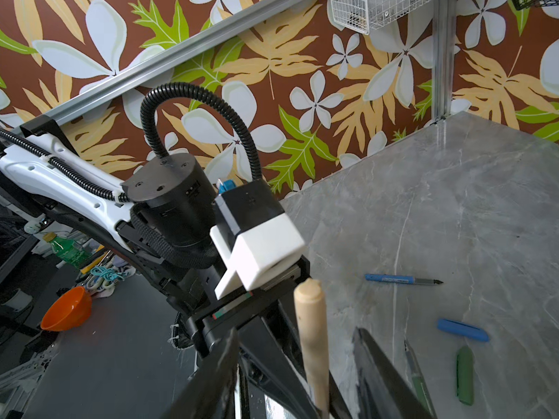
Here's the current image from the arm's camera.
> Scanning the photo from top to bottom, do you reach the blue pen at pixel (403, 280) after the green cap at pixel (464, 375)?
No.
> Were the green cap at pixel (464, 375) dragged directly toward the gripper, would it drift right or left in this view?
Left.
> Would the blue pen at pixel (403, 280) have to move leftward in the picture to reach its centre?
Yes.
